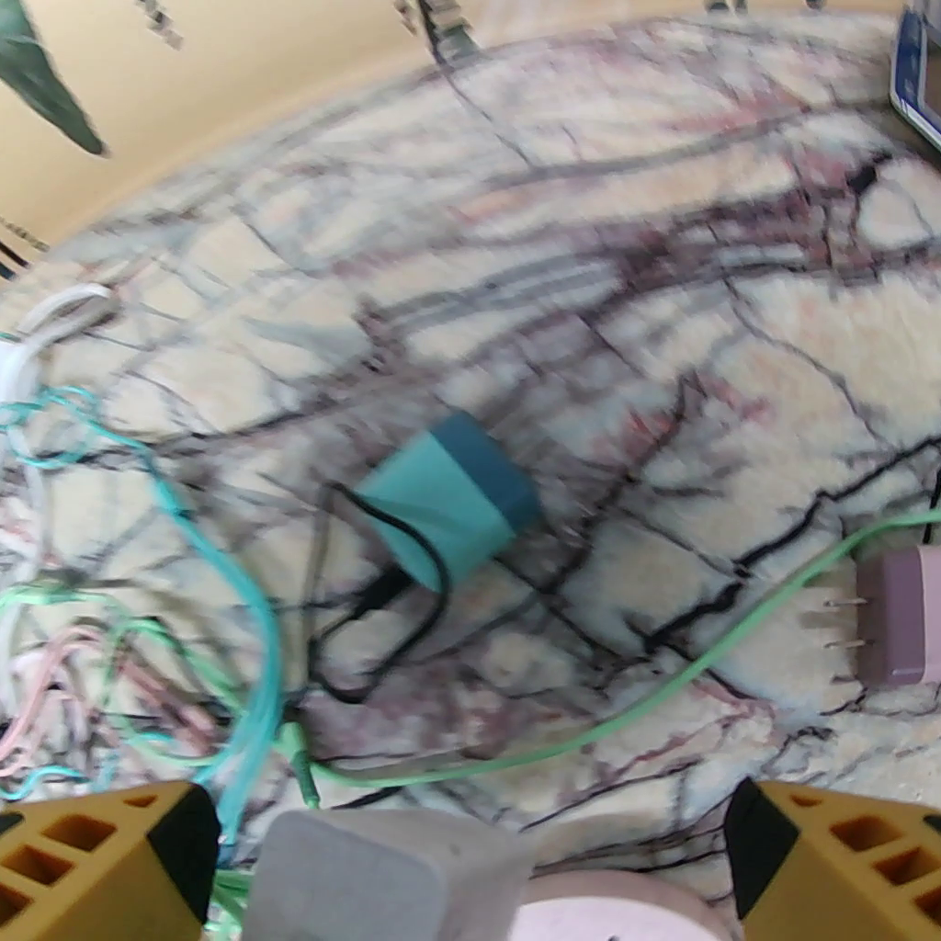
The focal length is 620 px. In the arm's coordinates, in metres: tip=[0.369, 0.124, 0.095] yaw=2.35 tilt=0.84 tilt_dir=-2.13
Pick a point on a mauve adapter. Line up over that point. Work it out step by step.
Mauve adapter: at (928, 612)
Where the gripper would land: (565, 732)
Offset right in the image ≈ 0.113 m
Offset up in the image ≈ 0.023 m
Image right, in the arm's axes = (cos(yaw), sin(yaw)) = (cos(2.35), sin(2.35)) = (-0.703, 0.711)
Image up, in the arm's axes = (-sin(yaw), cos(yaw)) = (-0.711, -0.703)
Move = offset right × image right + offset up × image up = 0.113 × (-0.703, 0.711) + 0.023 × (-0.711, -0.703) = (-0.096, 0.064) m
Goal = tip + move = (0.369, 0.124) + (-0.096, 0.064) = (0.273, 0.188) m
Length of the move = √((-0.096)² + 0.064²) = 0.115 m
Lined up before the move (within 0.02 m)? 0.115 ≥ 0.02, so no
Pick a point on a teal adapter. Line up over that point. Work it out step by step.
Teal adapter: at (450, 481)
Where the gripper would land: (565, 732)
Offset right in the image ≈ -0.029 m
Offset up in the image ≈ 0.077 m
Image right, in the arm's axes = (cos(yaw), sin(yaw)) = (cos(2.35), sin(2.35)) = (-0.703, 0.711)
Image up, in the arm's axes = (-sin(yaw), cos(yaw)) = (-0.711, -0.703)
Move = offset right × image right + offset up × image up = -0.029 × (-0.703, 0.711) + 0.077 × (-0.711, -0.703) = (-0.034, -0.075) m
Goal = tip + move = (0.369, 0.124) + (-0.034, -0.075) = (0.335, 0.049) m
Length of the move = √((-0.034)² + (-0.075)²) = 0.082 m
Lined up before the move (within 0.02 m)? 0.082 ≥ 0.02, so no
